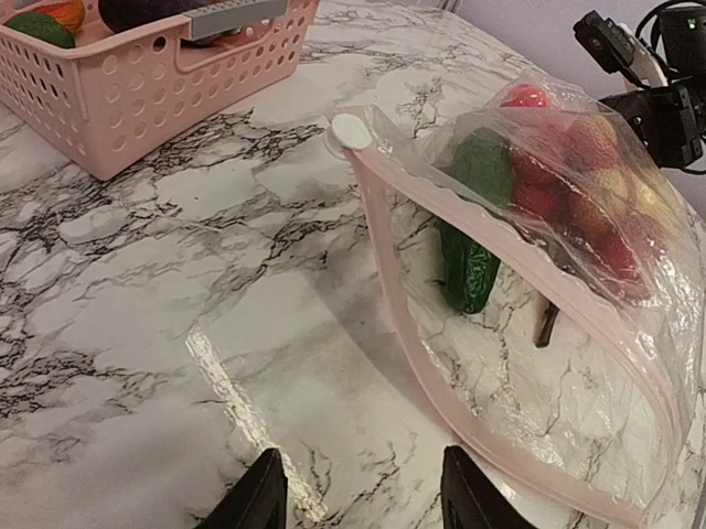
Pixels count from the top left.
Robot, how far are your fingertips from the pink basket at x=106, y=99?
=> approx 18.2 cm
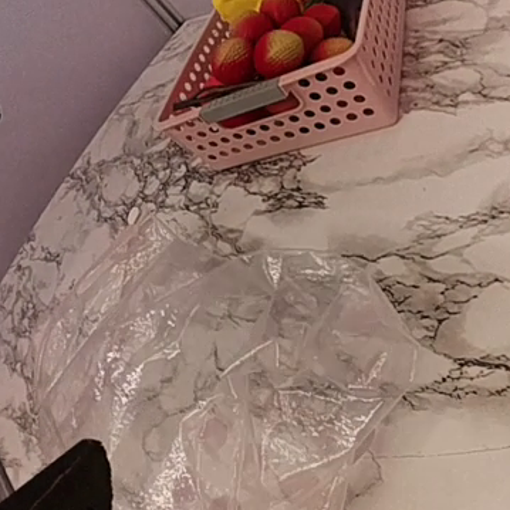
Robot, how far are your fingertips from the pink slotted plastic basket at x=347, y=93?
=> approx 29.9 cm
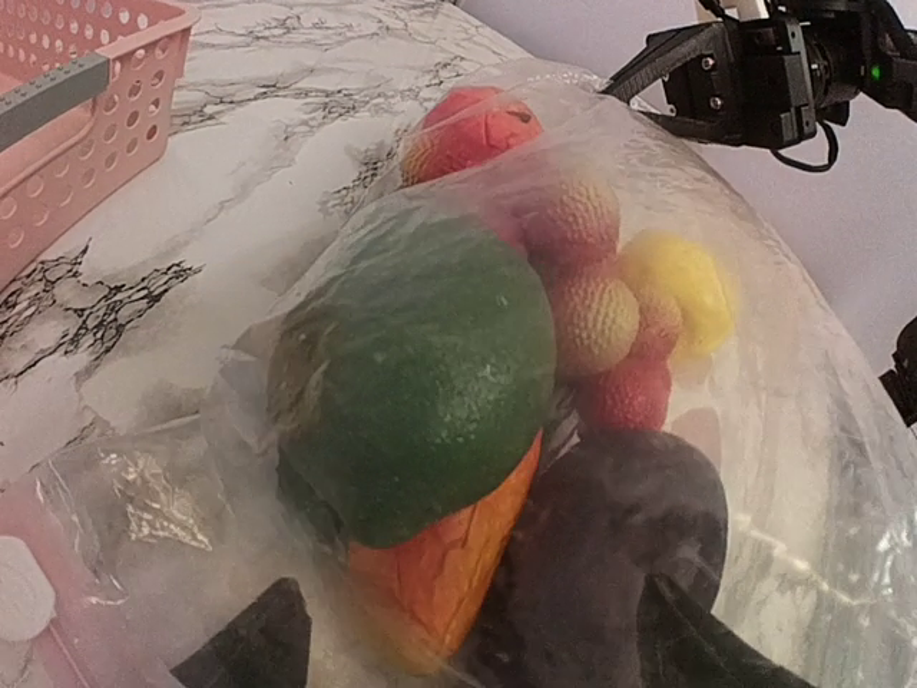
Robot, how far are your fingertips from the green fruit at x=411, y=373?
=> approx 5.2 cm
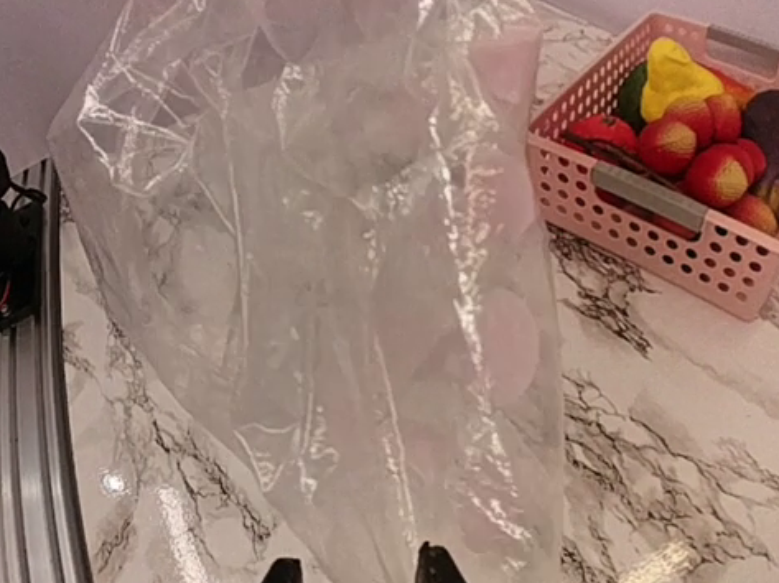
Robot, how far are your fingertips from the pink slotted plastic basket at x=733, y=264?
=> approx 33.0 cm
